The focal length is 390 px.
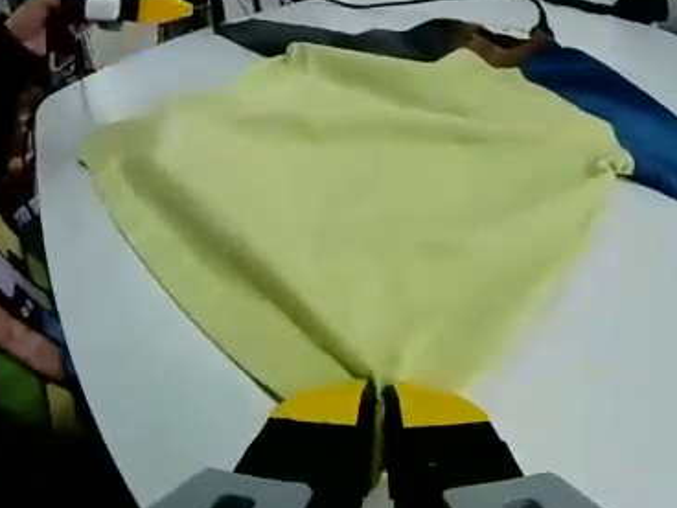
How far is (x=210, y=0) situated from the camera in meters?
0.80

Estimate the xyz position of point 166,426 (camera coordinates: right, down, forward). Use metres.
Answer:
(-0.064, 0.065, 0.124)

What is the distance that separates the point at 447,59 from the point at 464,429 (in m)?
0.31

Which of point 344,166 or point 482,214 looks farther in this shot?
point 344,166

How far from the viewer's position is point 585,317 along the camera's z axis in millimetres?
136

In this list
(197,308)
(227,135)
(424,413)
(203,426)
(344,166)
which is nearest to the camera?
(424,413)

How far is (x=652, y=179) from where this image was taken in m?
0.19

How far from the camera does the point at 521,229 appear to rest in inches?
6.67

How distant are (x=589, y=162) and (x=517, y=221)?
8.2cm

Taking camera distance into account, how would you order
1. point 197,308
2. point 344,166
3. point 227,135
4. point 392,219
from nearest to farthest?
point 197,308 < point 392,219 < point 344,166 < point 227,135

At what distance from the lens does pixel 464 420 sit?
0.268 ft

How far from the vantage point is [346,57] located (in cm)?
30.8

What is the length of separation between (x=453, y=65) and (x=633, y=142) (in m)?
0.17

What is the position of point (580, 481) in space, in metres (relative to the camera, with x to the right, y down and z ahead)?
(0.074, 0.078, 0.092)

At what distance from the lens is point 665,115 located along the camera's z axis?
0.23 m

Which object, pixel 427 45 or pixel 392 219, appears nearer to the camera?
pixel 392 219

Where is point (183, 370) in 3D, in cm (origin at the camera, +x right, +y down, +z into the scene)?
(-6.2, 4.7, 14.1)

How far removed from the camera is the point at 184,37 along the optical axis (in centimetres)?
57.6

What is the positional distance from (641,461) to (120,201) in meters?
0.30

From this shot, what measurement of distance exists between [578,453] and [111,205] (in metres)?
0.28

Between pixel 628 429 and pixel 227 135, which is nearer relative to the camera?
pixel 628 429

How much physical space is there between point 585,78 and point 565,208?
189 mm

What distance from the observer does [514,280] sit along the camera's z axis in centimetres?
15.1
